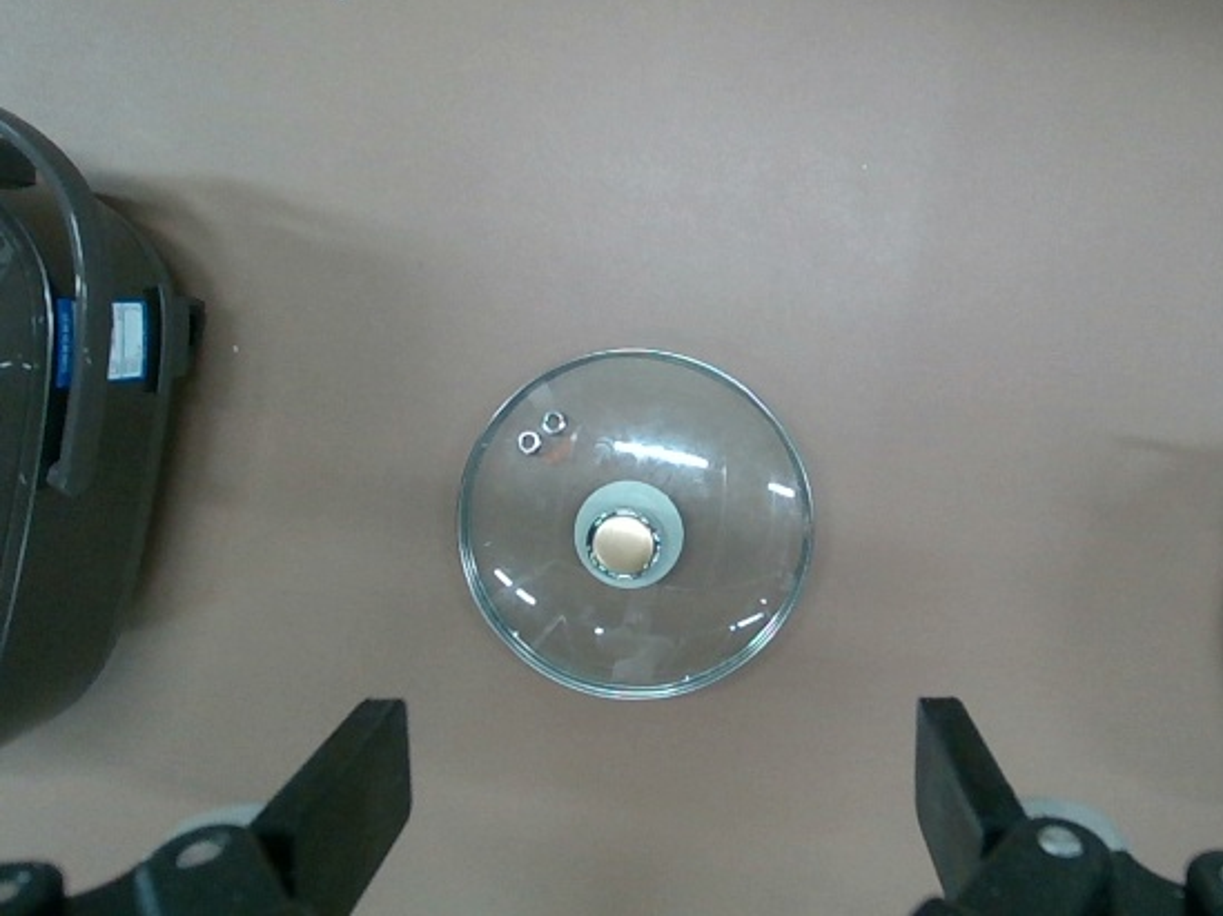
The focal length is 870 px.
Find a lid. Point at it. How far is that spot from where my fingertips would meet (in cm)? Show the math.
Where the fingertips would meet: at (665, 717), depth ≈ 16.4 cm
Lid: at (636, 502), depth ≈ 55.9 cm
Forward = object depth − fingertip depth = 55.9 − 16.4 = 39.5 cm
Right of the fingertips ≈ -4.4 cm
Down from the fingertips ≈ 1.0 cm
Distance = √(forward² + right² + down²) = √(39.5² + (-4.4)² + 1.0²) = 39.8 cm
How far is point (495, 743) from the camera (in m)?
0.601
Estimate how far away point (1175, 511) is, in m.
0.590
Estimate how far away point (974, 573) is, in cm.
59.3
